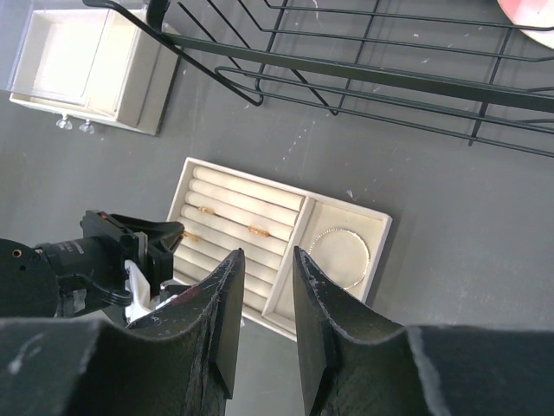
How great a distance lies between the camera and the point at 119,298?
0.808 ft

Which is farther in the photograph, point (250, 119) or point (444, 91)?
point (250, 119)

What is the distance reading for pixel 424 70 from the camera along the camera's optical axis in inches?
12.37

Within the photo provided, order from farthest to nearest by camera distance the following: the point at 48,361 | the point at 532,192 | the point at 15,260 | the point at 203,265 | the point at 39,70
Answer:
the point at 39,70
the point at 203,265
the point at 532,192
the point at 15,260
the point at 48,361

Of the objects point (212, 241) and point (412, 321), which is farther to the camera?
point (212, 241)

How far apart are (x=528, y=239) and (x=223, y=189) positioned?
0.28 meters

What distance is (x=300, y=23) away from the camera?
14.70 inches

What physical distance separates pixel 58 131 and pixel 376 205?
50.4 cm

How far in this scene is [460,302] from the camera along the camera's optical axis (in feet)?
0.93

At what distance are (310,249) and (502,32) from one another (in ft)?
0.83

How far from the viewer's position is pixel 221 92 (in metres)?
0.41

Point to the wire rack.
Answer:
[346,78]

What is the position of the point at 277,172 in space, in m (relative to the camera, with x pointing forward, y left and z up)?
(0.366, -0.001, 0.041)

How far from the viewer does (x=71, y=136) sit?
1.697 feet

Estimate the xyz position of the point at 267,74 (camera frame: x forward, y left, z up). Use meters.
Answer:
(0.387, 0.011, 0.156)

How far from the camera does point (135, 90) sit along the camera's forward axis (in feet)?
1.29

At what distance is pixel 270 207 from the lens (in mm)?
348

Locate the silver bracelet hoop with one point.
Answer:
(339, 257)
